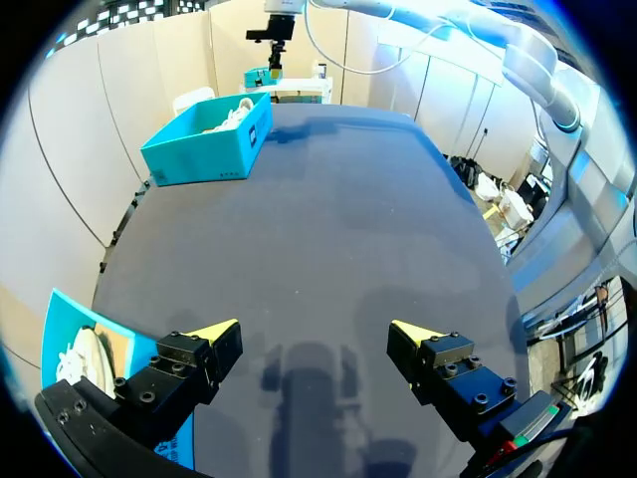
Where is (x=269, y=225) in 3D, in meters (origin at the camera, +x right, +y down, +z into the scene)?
(-0.092, -0.035, 0.400)

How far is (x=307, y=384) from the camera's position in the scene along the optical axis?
24.0 cm

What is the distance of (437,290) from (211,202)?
50.4 centimetres

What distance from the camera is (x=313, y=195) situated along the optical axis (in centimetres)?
45.5

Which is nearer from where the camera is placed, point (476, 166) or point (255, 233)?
point (255, 233)

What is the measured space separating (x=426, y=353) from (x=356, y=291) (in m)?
0.261

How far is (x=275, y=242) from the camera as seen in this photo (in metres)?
0.377

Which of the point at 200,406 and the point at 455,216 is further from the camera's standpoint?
the point at 455,216

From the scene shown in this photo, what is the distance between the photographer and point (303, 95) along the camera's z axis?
5.886 feet

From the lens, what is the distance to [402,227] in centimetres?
41.1

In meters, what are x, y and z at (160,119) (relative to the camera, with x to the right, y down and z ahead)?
(-1.797, -1.440, 1.601)

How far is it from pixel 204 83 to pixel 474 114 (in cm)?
326.3

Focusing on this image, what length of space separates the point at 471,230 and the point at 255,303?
0.507 m

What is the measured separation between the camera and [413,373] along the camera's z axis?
0.246 feet

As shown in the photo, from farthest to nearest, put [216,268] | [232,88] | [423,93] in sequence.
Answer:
1. [232,88]
2. [423,93]
3. [216,268]

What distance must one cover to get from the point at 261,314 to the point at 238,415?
16.4 cm

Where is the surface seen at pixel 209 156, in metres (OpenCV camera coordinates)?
(-0.253, -0.205, 0.421)

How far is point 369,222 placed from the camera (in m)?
0.415

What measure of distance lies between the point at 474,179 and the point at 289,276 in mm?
2483

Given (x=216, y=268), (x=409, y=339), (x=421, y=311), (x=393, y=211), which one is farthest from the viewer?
(x=393, y=211)

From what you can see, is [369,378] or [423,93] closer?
[369,378]

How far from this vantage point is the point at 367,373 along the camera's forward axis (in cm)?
24.9

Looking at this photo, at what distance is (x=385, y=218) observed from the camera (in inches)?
16.69
